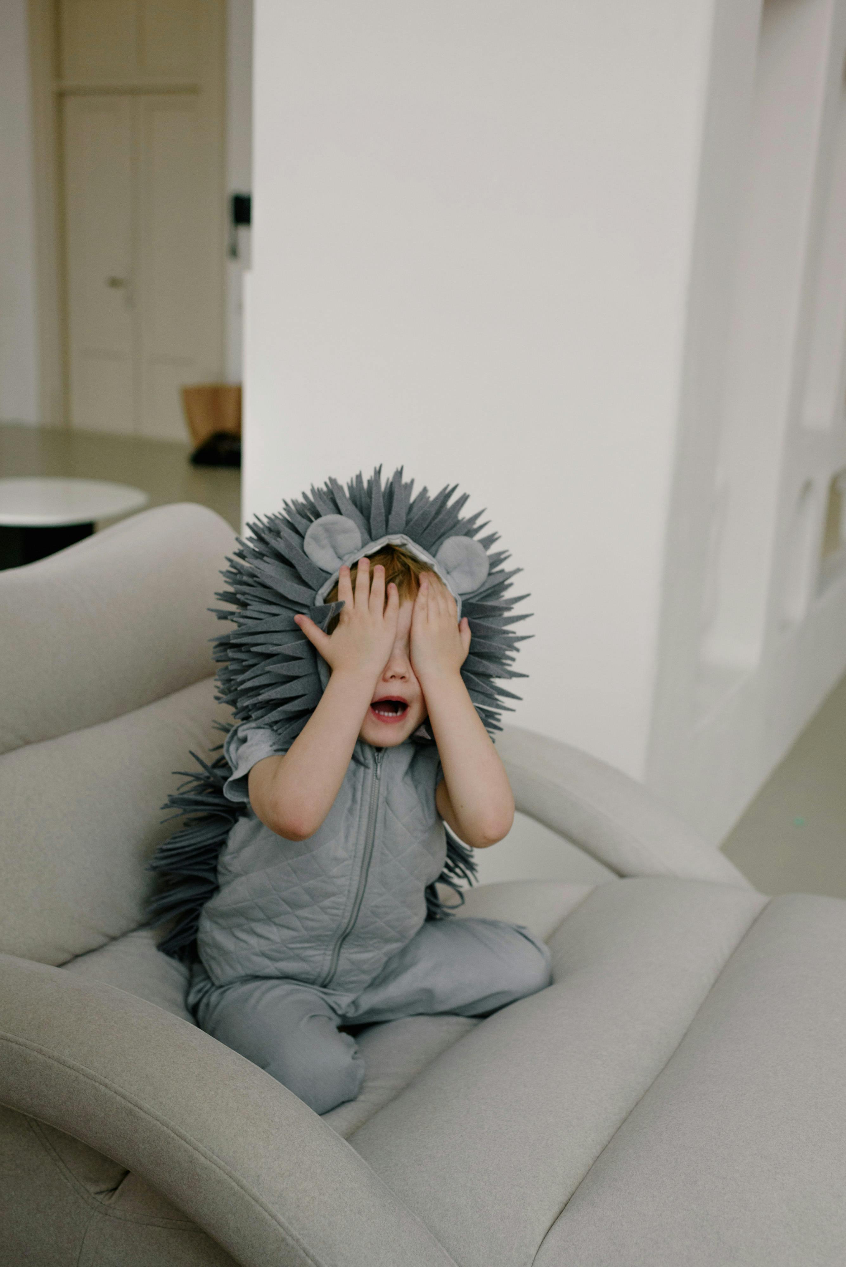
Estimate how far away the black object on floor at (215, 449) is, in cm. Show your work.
Opposite edges: (190, 457), (241, 457)
Real size ≈ 31.0 cm
Apparent size = 241 - 190 = 51 px
Focal length ≈ 1100 px
Distance = focal length * real size / apparent size = 1100 * 31.0 / 51 = 668.6 cm
